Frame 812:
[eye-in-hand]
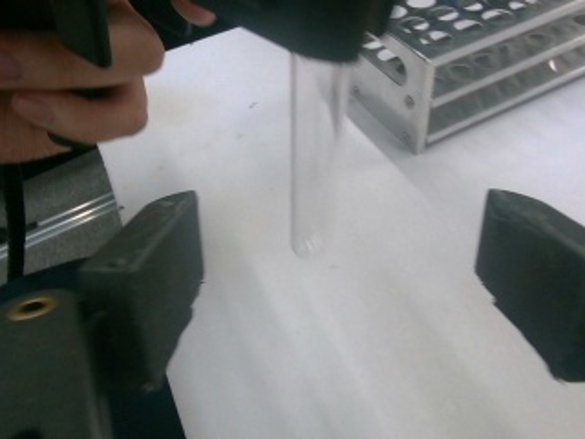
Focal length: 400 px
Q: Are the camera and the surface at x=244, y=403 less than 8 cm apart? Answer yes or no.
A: no
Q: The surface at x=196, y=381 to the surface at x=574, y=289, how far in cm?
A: 18 cm
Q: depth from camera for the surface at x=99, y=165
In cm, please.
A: 133 cm
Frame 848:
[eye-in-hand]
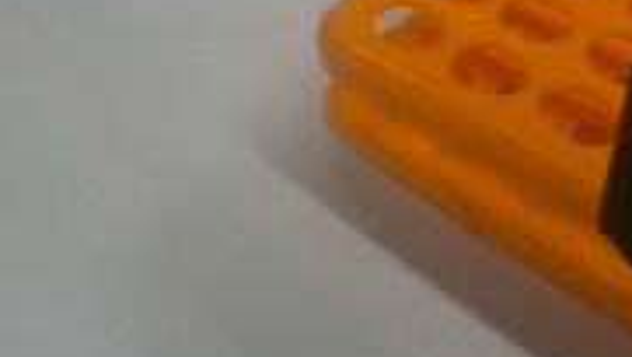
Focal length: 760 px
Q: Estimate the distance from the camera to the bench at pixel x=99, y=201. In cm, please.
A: 22 cm
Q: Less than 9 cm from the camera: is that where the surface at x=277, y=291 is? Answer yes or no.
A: no
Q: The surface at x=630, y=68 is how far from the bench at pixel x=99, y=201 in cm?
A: 14 cm
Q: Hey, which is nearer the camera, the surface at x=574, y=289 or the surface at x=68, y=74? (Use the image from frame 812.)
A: the surface at x=574, y=289
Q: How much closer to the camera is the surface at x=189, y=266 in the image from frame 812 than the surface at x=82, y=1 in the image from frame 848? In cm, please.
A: 18 cm
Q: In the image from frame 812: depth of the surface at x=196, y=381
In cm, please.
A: 20 cm
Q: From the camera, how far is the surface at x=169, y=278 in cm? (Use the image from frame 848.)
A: 21 cm
